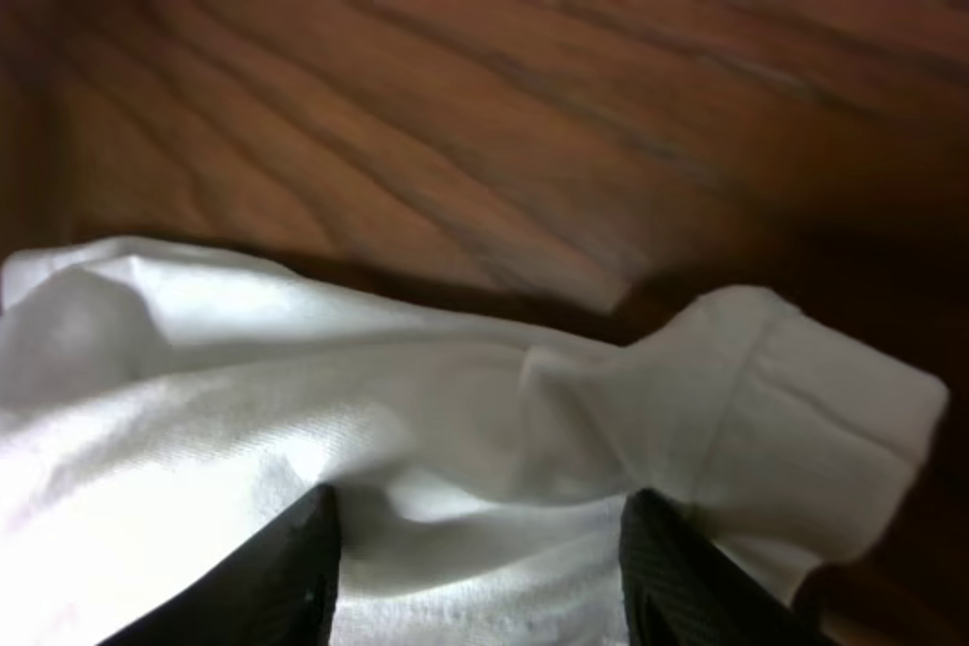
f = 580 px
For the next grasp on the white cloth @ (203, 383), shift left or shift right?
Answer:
I'm going with left.
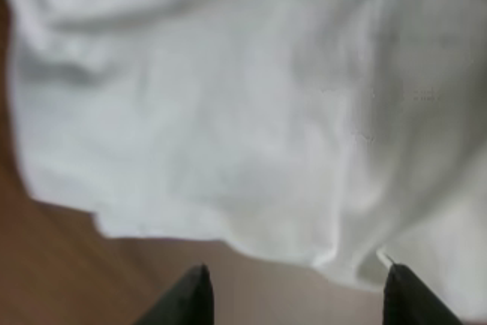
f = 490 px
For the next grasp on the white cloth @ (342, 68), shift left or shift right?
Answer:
I'm going with right.
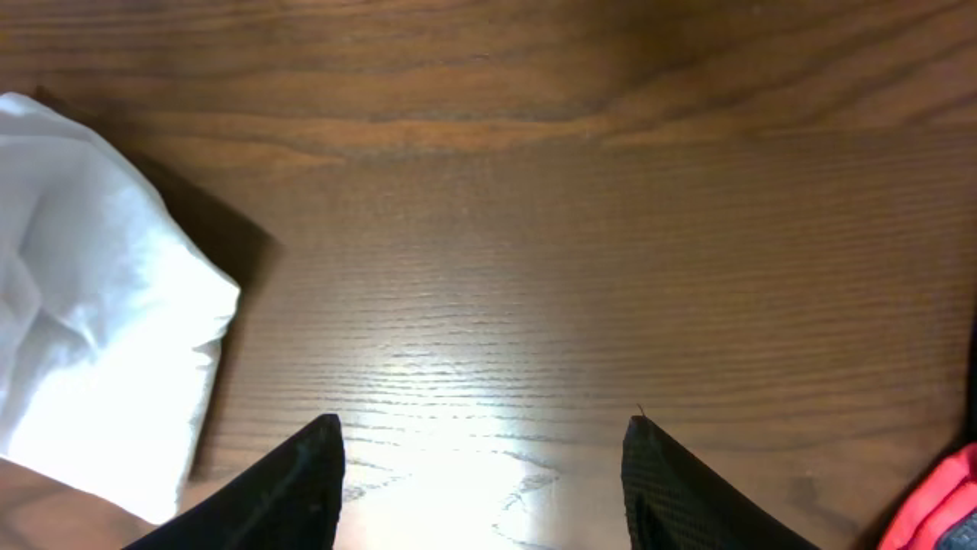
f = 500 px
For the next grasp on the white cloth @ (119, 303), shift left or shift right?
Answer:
I'm going with left.
